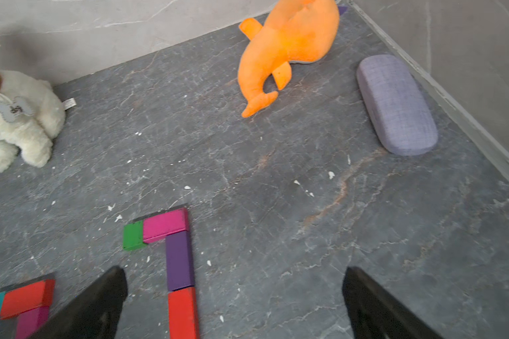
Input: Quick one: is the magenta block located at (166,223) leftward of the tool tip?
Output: Yep
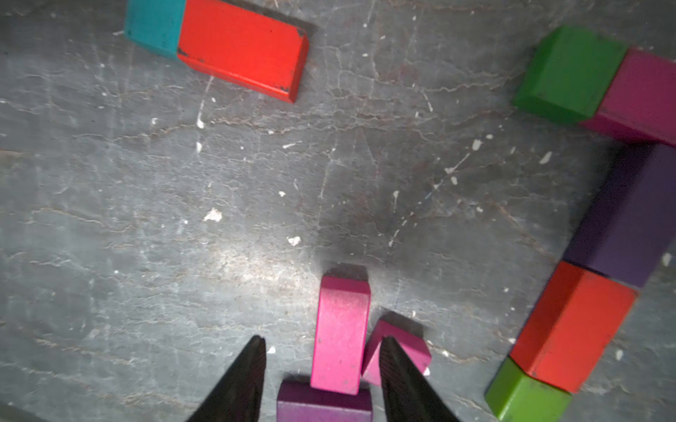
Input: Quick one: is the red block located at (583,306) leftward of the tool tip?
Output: Nope
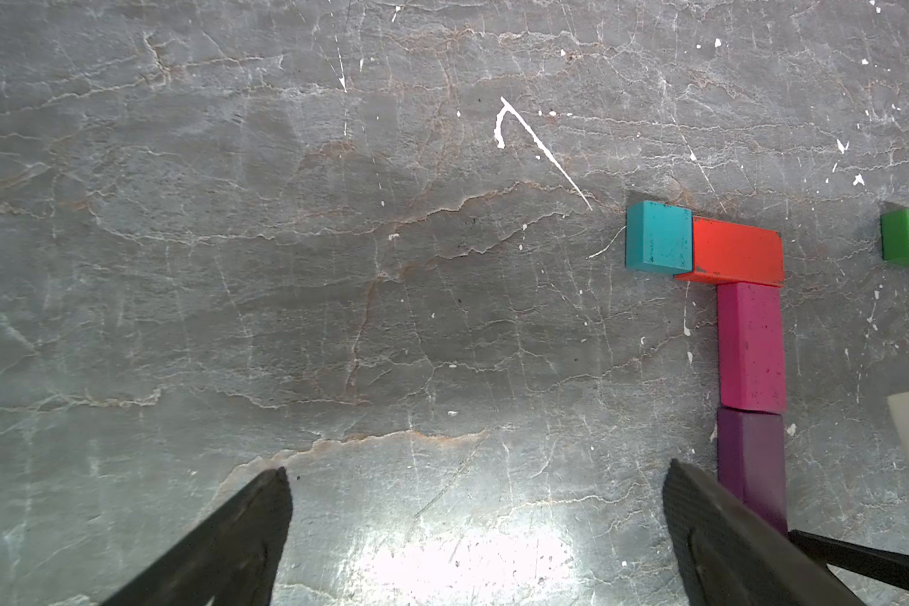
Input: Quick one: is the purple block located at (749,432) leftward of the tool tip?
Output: Nope
